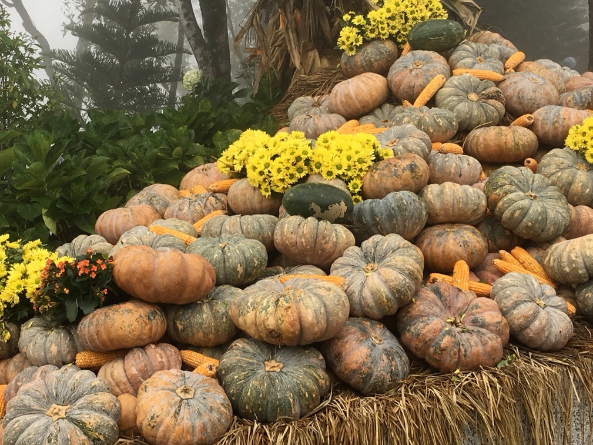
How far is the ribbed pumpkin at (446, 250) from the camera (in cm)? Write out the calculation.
Endpoints: (414, 242), (486, 242)
Actual span ≈ 31.3 cm
Apparent span = 486 - 414 = 72 px
Focal length ≈ 620 px
Distance from the camera = focal length * actual span / apparent span = 620 * 31.3 / 72 = 269.5 cm
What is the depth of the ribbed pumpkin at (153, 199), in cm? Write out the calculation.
Endpoints: (125, 206), (181, 196)
Actual span ≈ 30.7 cm
Apparent span = sqrt((181 - 125)^2 + (206 - 196)^2) = 57 px
Distance from the camera = focal length * actual span / apparent span = 620 * 30.7 / 57 = 333.9 cm
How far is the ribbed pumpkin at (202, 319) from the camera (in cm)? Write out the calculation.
Endpoints: (167, 328), (238, 328)
Actual span ≈ 25.8 cm
Apparent span = 238 - 167 = 71 px
Distance from the camera = focal length * actual span / apparent span = 620 * 25.8 / 71 = 225.3 cm
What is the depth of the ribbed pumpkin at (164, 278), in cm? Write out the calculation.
Endpoints: (112, 269), (215, 282)
Actual span ≈ 36.1 cm
Apparent span = sqrt((215 - 112)^2 + (282 - 269)^2) = 104 px
Distance from the camera = focal length * actual span / apparent span = 620 * 36.1 / 104 = 215.2 cm
